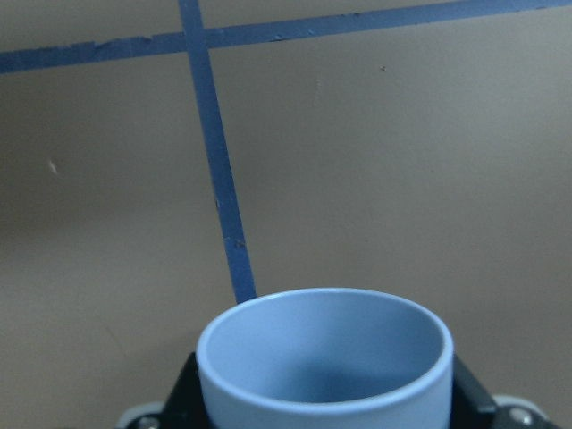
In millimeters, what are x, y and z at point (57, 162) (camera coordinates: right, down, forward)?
(-105, -25, 189)

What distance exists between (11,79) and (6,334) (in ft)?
0.38

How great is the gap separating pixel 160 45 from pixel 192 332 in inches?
5.44

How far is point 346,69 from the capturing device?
213mm

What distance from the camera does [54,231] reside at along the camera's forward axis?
0.19 meters

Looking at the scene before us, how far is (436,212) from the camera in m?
0.22

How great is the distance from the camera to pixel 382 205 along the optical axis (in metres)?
0.21

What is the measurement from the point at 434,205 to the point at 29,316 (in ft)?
0.66

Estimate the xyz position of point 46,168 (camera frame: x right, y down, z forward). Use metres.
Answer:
(-0.110, -0.022, 0.188)

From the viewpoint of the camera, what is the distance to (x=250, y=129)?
0.20 metres

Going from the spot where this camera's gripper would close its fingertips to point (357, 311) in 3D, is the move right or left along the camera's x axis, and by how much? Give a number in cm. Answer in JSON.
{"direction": "right", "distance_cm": 2.0}

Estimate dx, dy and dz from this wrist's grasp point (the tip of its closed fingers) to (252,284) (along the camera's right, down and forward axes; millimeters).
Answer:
(-29, -25, 39)

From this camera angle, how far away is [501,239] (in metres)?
0.22

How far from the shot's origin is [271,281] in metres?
0.20

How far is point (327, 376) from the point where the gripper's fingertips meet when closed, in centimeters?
2.8

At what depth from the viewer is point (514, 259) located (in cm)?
22.0

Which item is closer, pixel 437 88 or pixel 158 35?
pixel 158 35

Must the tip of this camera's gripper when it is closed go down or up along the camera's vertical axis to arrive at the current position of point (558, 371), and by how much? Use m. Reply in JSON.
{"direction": "down", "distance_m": 0.025}

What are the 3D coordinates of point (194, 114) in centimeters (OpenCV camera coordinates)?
(-4.5, -4.9, 20.0)

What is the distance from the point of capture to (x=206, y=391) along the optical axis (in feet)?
0.44

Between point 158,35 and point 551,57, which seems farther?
point 551,57

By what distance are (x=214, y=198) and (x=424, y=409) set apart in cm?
12.5

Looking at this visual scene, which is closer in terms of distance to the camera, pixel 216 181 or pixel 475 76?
pixel 216 181

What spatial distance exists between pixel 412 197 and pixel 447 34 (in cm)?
9.1

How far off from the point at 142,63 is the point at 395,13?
0.436 ft
